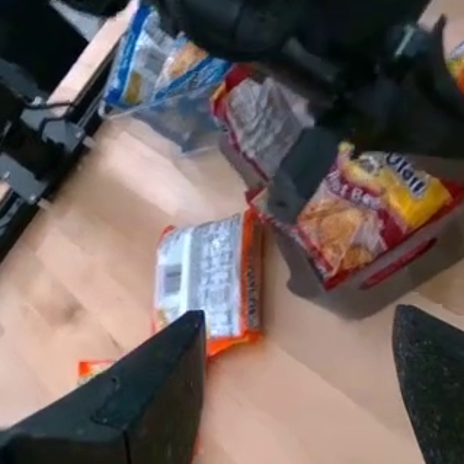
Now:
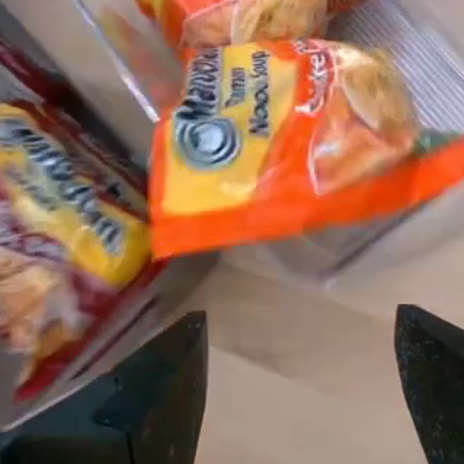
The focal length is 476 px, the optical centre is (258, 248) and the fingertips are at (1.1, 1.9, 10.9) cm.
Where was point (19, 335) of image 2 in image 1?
[328, 253]
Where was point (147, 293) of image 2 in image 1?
[427, 235]
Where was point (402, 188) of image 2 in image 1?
out of view
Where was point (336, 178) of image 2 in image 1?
out of view
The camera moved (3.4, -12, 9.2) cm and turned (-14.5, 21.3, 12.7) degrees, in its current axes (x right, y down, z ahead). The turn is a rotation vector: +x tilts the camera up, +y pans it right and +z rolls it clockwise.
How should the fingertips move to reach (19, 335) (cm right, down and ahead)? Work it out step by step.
Match in image 1: (328, 253)
Lens distortion: small
Corrected for the turn = (328, 253) rotated by (14.5, -21.3, -12.7) degrees = (134, 133)
Shift in y = 133 - 335 = -202 px
Pixels from centre = 133 - 248 = -115 px
Depth = (focal length * move down - pixels from centre * move ahead) / shift = (476 * (-12) - (-115) * 9.2) / (-202) = (-5712 - (-1058)) / (-202) = -4654 / (-202) = 23.0 cm
Right of the camera = (x - centre x) * depth / focal length = (19 - 258) * 23.0 / 476 = -11.5 cm
Down from the camera = (y - centre y) * depth / focal length = (335 - 248) * 23.0 / 476 = 4.2 cm
From the fingertips = (right, down, depth) - fingertips = (-11.5, 4.2, 23.0) - (1.1, 1.9, 10.9) = (-12.6, 2.3, 12.1) cm
Between the fingers? no
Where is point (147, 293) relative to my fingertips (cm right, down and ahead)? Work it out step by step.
Match in image 1: (427, 235)
Lens distortion: small
Corrected for the turn = (427, 235) rotated by (14.5, -21.3, -12.7) degrees = (227, 97)
Shift in y = 97 - 293 = -196 px
Pixels from centre = 97 - 248 = -151 px
Depth = (focal length * move down - pixels from centre * move ahead) / shift = (476 * (-12) - (-151) * 9.2) / (-196) = (-5712 - (-1389.2)) / (-196) = -4322.8 / (-196) = 22.1 cm
Right of the camera = (x - centre x) * depth / focal length = (147 - 258) * 22.1 / 476 = -5.2 cm
Down from the camera = (y - centre y) * depth / focal length = (293 - 248) * 22.1 / 476 = 2.1 cm
From the fingertips = (right, down, depth) - fingertips = (-5.2, 2.1, 22.1) - (1.1, 1.9, 10.9) = (-6.3, 0.2, 11.2) cm
Between the fingers? no
